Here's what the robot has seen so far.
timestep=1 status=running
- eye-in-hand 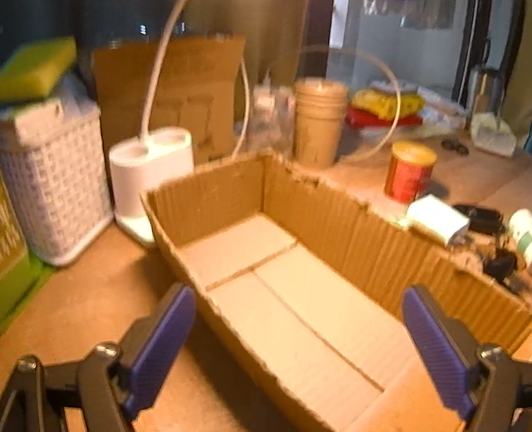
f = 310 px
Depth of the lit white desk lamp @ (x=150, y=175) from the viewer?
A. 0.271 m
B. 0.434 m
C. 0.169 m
A.

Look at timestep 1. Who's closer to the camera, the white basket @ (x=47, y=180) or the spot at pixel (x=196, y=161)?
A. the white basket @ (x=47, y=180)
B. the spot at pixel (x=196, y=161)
A.

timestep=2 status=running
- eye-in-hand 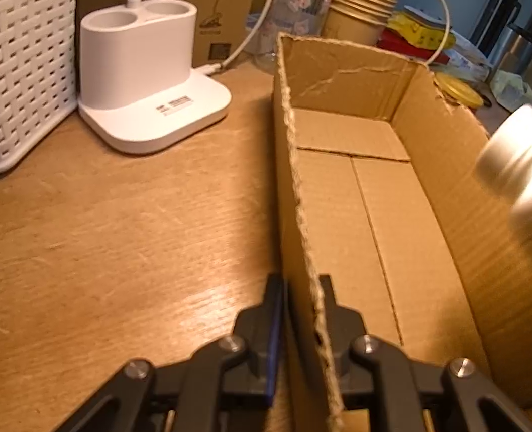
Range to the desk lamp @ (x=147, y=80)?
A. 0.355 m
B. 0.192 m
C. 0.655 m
B.

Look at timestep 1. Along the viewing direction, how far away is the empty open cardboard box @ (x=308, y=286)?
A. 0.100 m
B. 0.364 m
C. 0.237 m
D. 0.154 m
C.

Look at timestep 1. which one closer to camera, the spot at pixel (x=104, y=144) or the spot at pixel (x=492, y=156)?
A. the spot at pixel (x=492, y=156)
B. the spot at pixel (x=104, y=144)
B.

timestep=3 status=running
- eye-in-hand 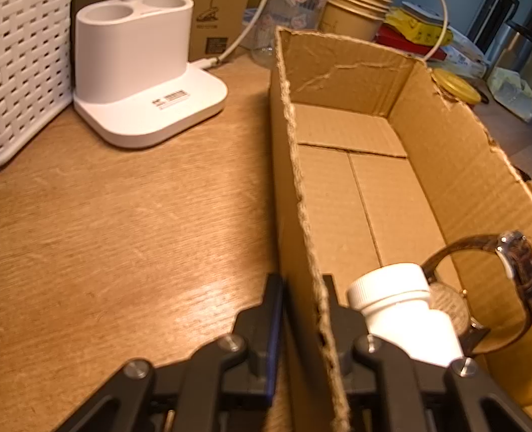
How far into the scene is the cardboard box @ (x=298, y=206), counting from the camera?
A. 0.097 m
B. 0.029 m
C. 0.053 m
A.

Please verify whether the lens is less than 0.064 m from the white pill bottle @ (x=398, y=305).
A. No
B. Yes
A.

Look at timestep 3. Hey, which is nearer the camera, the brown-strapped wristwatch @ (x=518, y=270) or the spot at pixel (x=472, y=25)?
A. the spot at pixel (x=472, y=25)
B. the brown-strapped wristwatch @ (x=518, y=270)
B.

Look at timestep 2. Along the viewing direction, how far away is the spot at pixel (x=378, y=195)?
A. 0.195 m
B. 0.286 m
A.

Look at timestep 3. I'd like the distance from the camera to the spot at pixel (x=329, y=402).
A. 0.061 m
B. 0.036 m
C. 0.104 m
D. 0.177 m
A.

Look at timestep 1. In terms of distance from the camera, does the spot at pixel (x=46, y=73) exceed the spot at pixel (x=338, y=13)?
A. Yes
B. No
B.

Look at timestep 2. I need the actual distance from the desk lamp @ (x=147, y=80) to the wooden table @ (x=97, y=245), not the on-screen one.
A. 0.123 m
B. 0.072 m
A.

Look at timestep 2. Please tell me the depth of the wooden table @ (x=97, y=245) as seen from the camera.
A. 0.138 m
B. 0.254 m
A.

